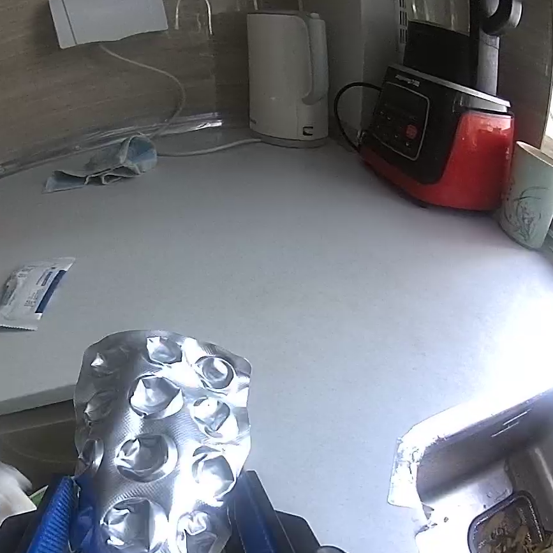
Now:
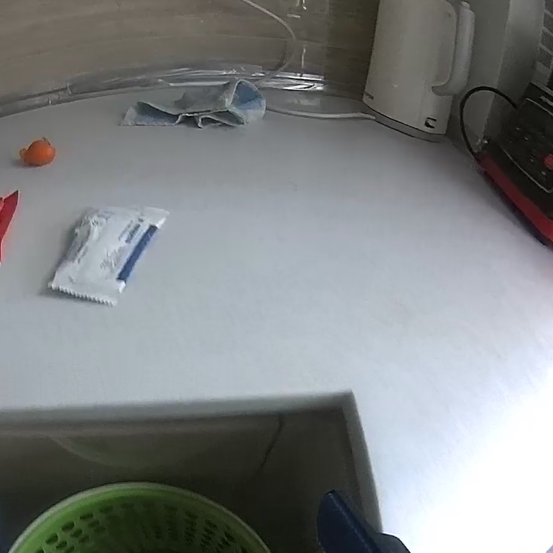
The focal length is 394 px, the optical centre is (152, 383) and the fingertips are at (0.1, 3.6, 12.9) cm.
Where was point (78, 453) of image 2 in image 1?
[27, 451]
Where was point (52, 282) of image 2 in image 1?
out of view
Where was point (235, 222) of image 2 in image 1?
[126, 255]
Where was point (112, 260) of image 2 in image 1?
[32, 299]
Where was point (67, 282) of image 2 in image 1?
[3, 319]
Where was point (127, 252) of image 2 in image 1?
[42, 292]
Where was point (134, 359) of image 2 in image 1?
[49, 362]
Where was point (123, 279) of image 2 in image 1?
[40, 311]
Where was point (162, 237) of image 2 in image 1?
[71, 277]
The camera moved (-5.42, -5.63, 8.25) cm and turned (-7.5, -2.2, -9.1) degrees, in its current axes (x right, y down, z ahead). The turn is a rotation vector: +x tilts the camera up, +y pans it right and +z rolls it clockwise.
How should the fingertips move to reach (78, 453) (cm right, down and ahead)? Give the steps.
Same point in image 1: (27, 451)
Lens distortion: small
Without the rotation = (27, 451) rotated by (7.5, 2.2, 9.1) degrees = (40, 380)
Disparity in y = 380 − 453 = -73 px
Pixels from centre = 380 − 383 = -3 px
Depth = (focal length × move down − pixels from centre × move ahead) / disparity = (394 × (-5.63) − (-3) × 8.25) / (-73) = (-2218.22 − (-24.75)) / (-73) = -2193.47 / (-73) = 30.0 cm
Right of the camera ≈ -5.8 cm
Down from the camera ≈ 5.5 cm
Offset = (right, down, depth) − fingertips = (-5.8, 5.5, 30.0) − (0.1, 3.6, 12.9) = (-5.9, 1.9, 17.1) cm
Between the fingers? no
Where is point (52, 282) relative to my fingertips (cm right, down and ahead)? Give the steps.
Same point in image 1: out of view, so can't triangulate
Estimated depth ≈ 26.2 cm
Right of the camera ≈ -7.0 cm
Down from the camera ≈ -7.0 cm
Offset = (right, down, depth) − fingertips = (-7.0, -7.0, 26.2) − (0.1, 3.6, 12.9) = (-7.1, -10.6, 13.3) cm
Between the fingers? no
